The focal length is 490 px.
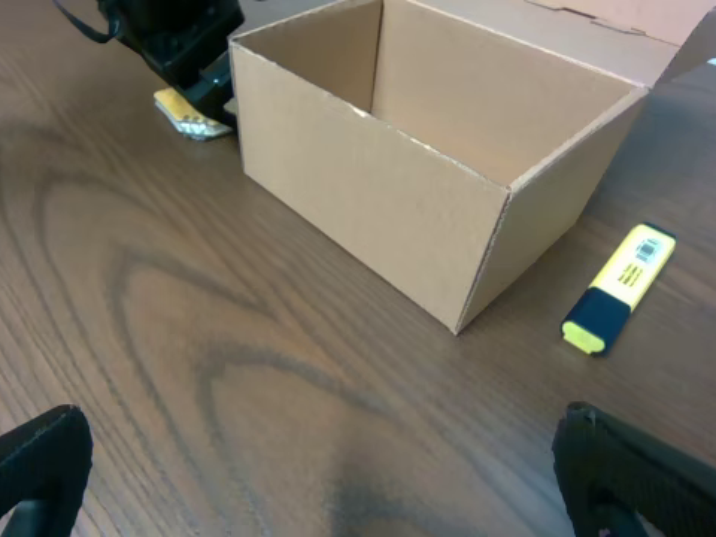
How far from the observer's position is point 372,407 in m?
0.24

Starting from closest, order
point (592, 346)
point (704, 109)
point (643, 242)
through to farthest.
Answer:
point (592, 346) → point (643, 242) → point (704, 109)

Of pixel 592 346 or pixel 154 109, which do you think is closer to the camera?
pixel 592 346

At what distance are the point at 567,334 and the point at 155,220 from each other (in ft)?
0.85

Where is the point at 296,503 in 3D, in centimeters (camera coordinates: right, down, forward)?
(-2.7, 10.1, 20.5)

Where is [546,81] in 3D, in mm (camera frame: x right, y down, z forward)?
(111, -112, 297)

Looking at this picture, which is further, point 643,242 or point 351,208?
point 643,242

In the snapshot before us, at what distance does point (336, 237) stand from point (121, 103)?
25.3cm

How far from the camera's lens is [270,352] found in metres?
0.25

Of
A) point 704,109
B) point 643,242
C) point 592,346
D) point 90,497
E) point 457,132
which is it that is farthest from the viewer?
point 704,109

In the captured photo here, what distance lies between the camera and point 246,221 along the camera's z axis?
0.32 metres

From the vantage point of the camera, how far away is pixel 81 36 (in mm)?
492

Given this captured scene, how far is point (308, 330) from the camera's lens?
0.870ft

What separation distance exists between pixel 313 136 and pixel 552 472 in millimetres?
204

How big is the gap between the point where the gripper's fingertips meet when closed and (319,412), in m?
0.14

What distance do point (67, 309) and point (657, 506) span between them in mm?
281

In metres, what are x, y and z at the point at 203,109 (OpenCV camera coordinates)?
(-0.102, -0.105, 0.312)

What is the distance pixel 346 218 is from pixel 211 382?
0.12 meters

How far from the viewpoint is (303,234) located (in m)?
0.32

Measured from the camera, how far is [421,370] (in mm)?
254

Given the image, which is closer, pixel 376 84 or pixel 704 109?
pixel 376 84

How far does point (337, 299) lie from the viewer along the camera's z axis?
0.923 feet

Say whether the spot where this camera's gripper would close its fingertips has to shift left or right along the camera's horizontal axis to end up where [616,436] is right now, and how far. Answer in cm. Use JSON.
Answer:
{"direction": "right", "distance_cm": 5.0}

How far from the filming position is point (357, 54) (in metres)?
0.36

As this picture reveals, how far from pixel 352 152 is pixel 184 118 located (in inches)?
7.64

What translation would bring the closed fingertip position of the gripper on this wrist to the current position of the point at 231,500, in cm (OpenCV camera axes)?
(-4.6, 6.5, 10.9)

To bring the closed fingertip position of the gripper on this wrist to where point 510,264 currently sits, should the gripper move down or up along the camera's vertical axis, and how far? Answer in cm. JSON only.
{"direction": "up", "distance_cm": 3.6}
